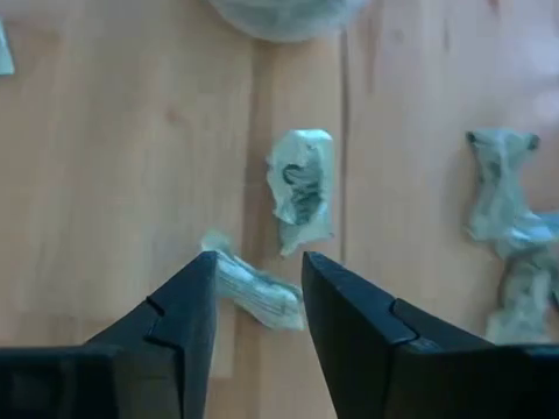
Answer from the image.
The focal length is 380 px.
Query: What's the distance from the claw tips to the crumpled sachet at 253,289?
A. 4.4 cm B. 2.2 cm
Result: A
